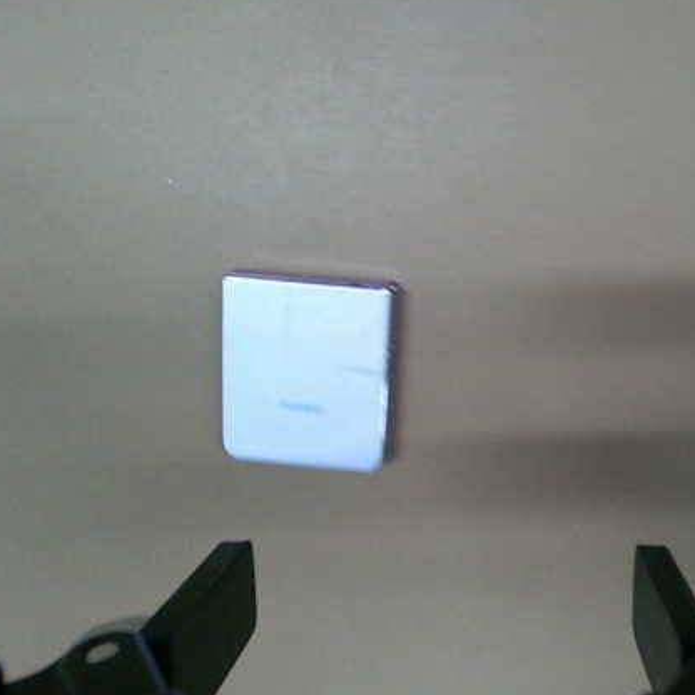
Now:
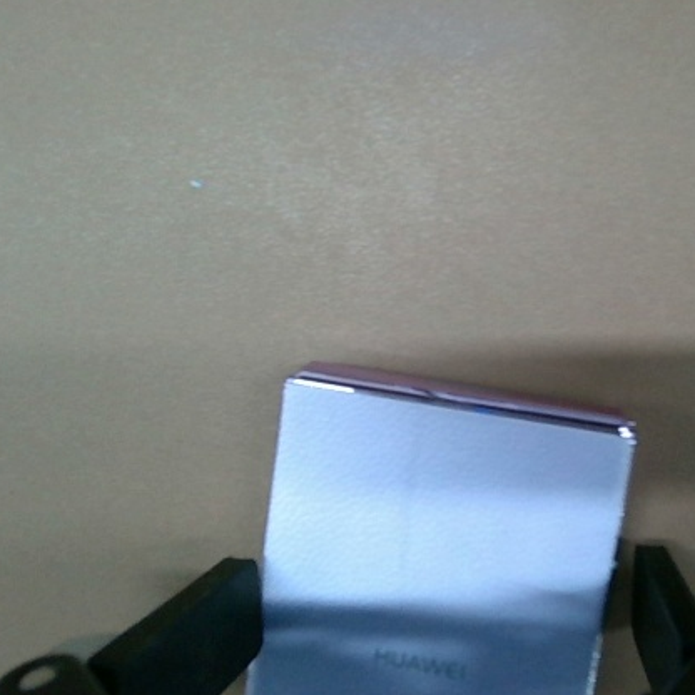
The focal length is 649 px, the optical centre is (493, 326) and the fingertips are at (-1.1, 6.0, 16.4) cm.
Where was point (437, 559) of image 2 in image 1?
[304, 358]
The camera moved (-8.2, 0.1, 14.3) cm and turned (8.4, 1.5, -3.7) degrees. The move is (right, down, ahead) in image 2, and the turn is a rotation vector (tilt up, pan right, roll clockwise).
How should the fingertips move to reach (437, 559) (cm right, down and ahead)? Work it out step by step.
In image 1: (304, 358)
Lens distortion: small
With the camera's turn undone = (304, 358) rotated by (-8.4, -1.5, 3.7) degrees = (277, 442)
Shift in x = 277 - 437 = -160 px
Pixels from centre = 277 - 493 = -216 px
Depth = (focal length × move right - pixels from centre × move ahead) / shift = (649 × (-8.2) - (-216) × 14.3) / (-160) = (-5321.8 - (-3088.8)) / (-160) = -2233 / (-160) = 14.0 cm
Right of the camera = (x - centre x) × depth / focal length = (437 - 493) × 14.0 / 649 = -1.2 cm
Down from the camera = (y - centre y) × depth / focal length = (559 - 326) × 14.0 / 649 = 5.0 cm
From the fingertips = (right, down, depth) - fingertips = (-1.2, 5.0, 14.0) - (-1.1, 6.0, 16.4) = (-0.1, -1.0, -2.4) cm
Between the fingers? maybe
